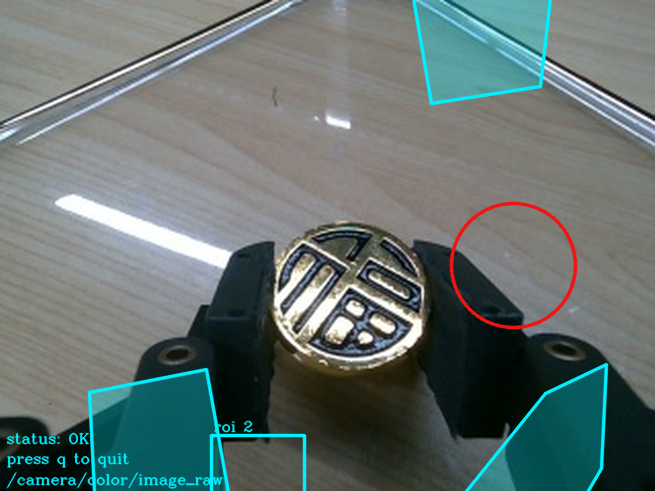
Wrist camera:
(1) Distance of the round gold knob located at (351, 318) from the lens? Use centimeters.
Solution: About 8.3 cm from the camera.
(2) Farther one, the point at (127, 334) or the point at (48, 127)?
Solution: Probably the point at (48, 127).
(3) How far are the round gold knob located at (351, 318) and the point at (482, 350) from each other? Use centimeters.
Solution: My estimate is 2.3 cm.
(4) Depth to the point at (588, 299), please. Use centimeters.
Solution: It's about 12.5 cm away.
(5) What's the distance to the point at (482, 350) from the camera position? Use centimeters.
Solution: It's about 7.1 cm away.
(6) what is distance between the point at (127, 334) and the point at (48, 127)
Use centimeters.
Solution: They're about 8.5 cm apart.
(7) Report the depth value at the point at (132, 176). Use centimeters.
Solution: Maybe 13.8 cm.
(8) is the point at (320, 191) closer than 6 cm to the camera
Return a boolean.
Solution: False
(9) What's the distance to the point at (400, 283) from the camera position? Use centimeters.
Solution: Roughly 8.7 cm from the viewpoint.
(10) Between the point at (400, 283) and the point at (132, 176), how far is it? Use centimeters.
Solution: Roughly 9.6 cm in a straight line.
